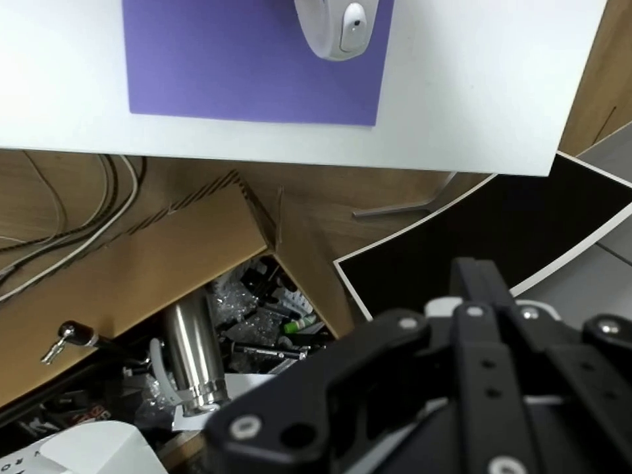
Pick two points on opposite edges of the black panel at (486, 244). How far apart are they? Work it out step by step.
Actual size ≈ 71.4 cm
Opposite edges: (363, 312), (613, 175)
Apparent size = sqrt((613 - 363)^2 + (312 - 175)^2) = 285 px
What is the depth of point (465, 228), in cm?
136.0
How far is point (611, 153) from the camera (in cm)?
160.8
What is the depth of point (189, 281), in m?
0.850
